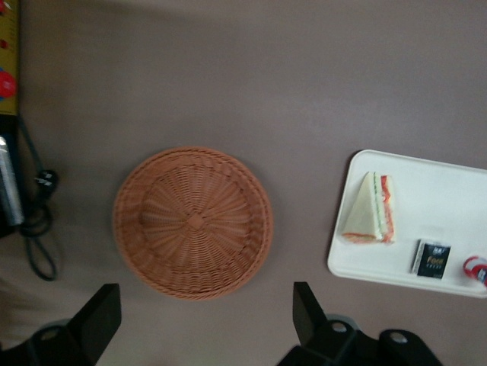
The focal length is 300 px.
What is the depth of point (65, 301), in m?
0.624
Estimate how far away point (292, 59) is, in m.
0.544
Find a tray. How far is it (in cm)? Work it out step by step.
Pixel: (440, 196)
Edges: (406, 285), (425, 160)
Apparent size = √((425 - 406)² + (285 - 160)²) = 126 px
Actual size ≈ 26.8 cm
Distance = focal length · actual size / apparent size = 300 · 26.8 / 126 = 63.8 cm
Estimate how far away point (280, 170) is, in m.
0.581
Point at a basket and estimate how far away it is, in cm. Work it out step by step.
Pixel: (193, 223)
Edges: (113, 223), (272, 223)
Apparent size = 272 - 113 = 159 px
Actual size ≈ 29.0 cm
Distance = focal length · actual size / apparent size = 300 · 29.0 / 159 = 54.7 cm
